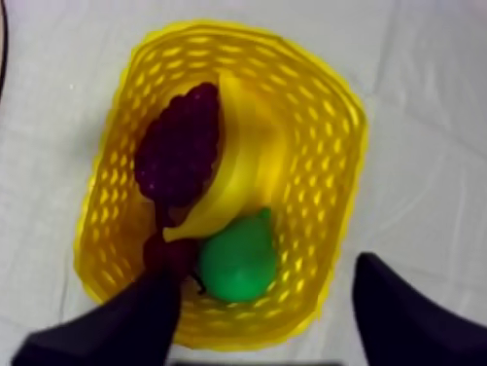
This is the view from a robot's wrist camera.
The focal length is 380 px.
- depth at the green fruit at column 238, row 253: 28.8 cm
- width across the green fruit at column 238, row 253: 6.1 cm
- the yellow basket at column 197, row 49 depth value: 26.5 cm
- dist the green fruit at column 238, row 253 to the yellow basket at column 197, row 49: 15.9 cm
